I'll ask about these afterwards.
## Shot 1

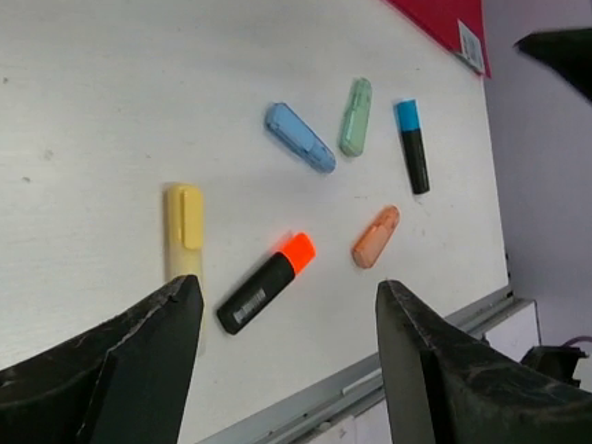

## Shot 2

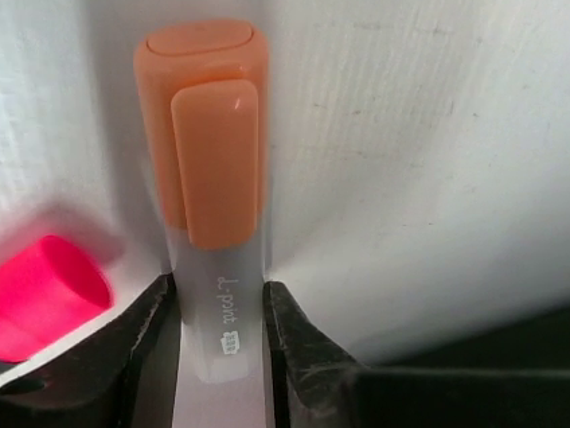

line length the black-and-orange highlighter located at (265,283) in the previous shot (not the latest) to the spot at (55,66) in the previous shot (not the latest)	20.6cm
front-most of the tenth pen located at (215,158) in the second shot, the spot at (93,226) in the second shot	the tenth pen located at (215,158) in the second shot
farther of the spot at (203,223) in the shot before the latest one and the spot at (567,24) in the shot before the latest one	the spot at (567,24) in the shot before the latest one
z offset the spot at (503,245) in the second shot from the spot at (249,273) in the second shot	5.0cm
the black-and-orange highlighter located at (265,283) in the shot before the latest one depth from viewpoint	41.4cm
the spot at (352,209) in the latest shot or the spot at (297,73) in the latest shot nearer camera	the spot at (297,73) in the latest shot
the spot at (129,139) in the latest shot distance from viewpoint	11.5cm
